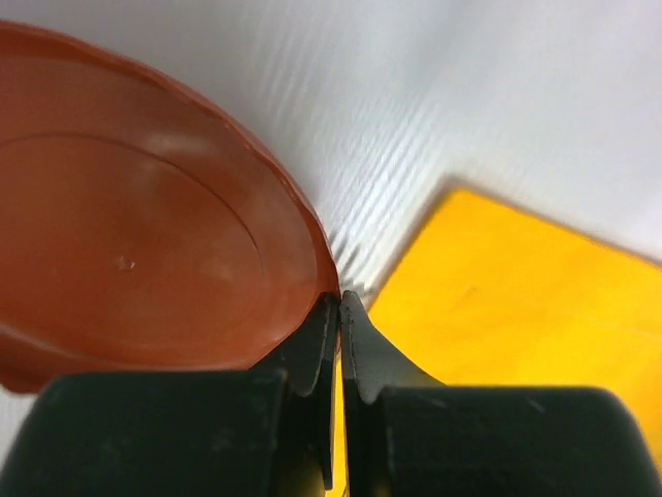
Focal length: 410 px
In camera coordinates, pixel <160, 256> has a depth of 6.2 inches.
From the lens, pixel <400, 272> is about 7.6 inches away.
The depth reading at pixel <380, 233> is 7.1 inches.
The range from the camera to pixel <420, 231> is 7.2 inches.
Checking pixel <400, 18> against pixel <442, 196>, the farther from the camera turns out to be pixel <442, 196>.
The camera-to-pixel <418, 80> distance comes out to 5.7 inches.
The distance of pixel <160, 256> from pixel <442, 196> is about 4.7 inches.
